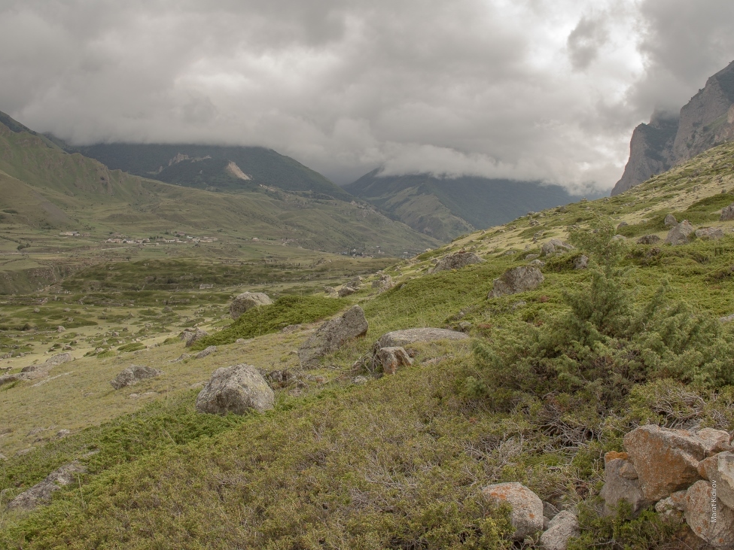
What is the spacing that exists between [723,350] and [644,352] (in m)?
1.33

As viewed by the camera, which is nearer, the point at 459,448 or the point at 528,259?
the point at 459,448

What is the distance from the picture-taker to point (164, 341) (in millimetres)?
42595

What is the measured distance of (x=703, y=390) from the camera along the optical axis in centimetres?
701

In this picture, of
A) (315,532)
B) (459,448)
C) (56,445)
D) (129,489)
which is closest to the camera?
(315,532)

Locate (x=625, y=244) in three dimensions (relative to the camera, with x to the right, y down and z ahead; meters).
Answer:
(6.04, -0.71, 9.71)

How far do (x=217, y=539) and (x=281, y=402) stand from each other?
628 cm

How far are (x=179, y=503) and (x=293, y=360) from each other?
40.4 ft

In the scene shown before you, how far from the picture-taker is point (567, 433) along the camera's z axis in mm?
7530

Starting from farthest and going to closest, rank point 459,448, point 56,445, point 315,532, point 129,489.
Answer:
point 56,445
point 129,489
point 459,448
point 315,532

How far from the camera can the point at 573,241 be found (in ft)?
31.1

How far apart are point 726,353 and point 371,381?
8624mm

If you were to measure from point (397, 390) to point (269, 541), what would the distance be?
544 cm

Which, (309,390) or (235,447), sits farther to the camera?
(309,390)

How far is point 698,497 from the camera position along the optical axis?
470cm

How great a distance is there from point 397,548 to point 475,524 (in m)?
1.14

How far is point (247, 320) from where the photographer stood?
33.4 meters

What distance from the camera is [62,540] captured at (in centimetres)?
819

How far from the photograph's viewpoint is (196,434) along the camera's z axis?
12.2m

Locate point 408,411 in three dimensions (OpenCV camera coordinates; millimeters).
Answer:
(978, 3215, 9844)

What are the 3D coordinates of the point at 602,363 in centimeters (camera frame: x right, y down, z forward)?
(476, 180, 839)

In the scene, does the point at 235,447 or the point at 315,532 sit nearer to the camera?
the point at 315,532

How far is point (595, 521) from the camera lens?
525 cm
